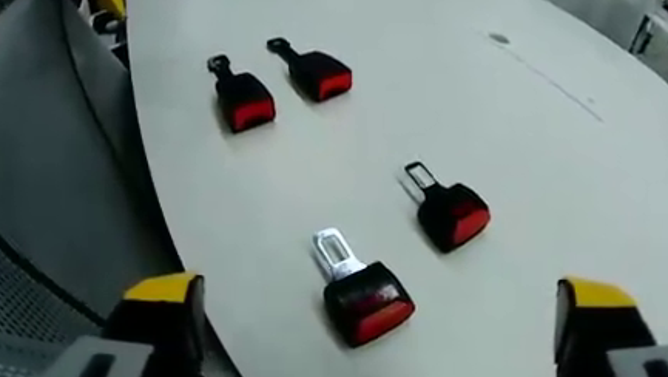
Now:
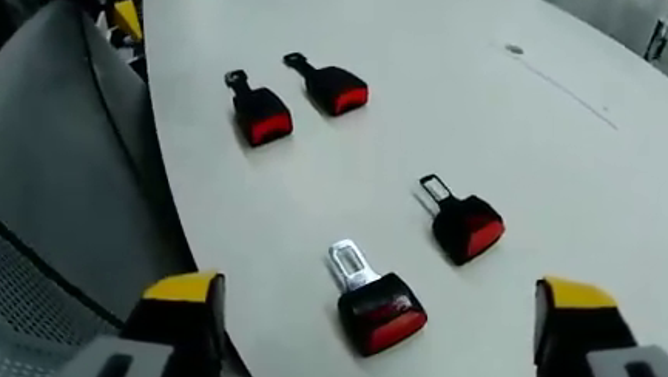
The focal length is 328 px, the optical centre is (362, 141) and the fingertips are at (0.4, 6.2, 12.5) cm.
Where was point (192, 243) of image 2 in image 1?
[172, 229]
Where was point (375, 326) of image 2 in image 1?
[362, 317]
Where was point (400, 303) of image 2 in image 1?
[387, 293]
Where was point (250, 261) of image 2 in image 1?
[233, 250]
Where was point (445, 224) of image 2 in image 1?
[430, 212]
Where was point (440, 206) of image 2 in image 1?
[425, 193]
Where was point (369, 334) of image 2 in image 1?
[356, 325]
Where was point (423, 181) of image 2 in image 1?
[408, 168]
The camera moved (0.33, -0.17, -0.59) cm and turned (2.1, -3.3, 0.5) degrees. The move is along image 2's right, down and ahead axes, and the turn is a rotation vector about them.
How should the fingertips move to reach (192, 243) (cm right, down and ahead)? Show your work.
In image 1: (172, 229)
Lens distortion: too large to triangulate
Depth by eye ≈ 23.9 cm
Right of the camera ≈ -14.3 cm
Down from the camera ≈ 8.5 cm
From the fingertips = (right, down, depth) − fingertips = (-14.3, 8.5, 23.9) − (0.4, 6.2, 12.5) = (-14.7, 2.3, 11.4) cm
Between the fingers? no
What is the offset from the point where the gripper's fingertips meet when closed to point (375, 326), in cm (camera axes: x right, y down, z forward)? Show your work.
In image 1: (362, 317)
Lens distortion: too large to triangulate
Depth by eye ≈ 18.7 cm
Right of the camera ≈ 0.8 cm
Down from the camera ≈ 11.9 cm
From the fingertips = (right, down, depth) − fingertips = (0.8, 11.9, 18.7) − (0.4, 6.2, 12.5) = (0.4, 5.7, 6.2) cm
Between the fingers? no
